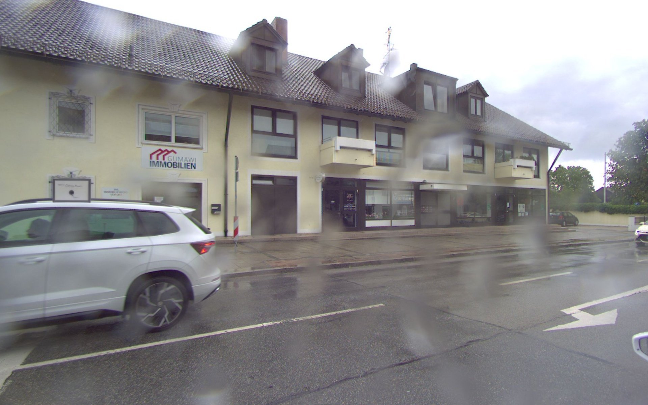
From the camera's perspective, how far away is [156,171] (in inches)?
502

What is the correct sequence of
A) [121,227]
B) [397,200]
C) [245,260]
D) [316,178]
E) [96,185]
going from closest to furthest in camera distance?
[121,227], [96,185], [245,260], [316,178], [397,200]

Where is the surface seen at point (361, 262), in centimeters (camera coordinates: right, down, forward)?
(101, 160, 957)

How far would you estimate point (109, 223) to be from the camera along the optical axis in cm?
416

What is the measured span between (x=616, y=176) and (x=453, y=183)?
2982 centimetres

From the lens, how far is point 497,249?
12.7 meters

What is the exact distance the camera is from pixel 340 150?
50.3 feet

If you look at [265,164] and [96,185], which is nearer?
[96,185]

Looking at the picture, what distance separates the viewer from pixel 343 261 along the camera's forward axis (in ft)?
30.6

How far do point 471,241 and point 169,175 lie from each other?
13.0 metres

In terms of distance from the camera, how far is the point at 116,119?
12.1 metres

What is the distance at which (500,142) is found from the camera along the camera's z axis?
2412cm

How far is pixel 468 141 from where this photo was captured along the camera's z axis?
22182mm

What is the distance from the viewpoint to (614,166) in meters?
35.6

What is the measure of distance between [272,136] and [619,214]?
114 feet

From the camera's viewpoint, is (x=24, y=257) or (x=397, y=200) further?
(x=397, y=200)

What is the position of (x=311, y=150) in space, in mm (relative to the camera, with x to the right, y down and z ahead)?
(-713, -2523, 16016)

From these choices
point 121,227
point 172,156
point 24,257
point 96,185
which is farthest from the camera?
point 172,156

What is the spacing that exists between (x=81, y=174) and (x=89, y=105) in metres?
2.36

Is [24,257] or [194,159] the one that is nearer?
[24,257]

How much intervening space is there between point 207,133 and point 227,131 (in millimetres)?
851

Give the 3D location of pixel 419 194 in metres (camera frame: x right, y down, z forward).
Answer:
(5.46, -0.60, 19.45)

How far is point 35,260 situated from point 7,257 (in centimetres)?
23
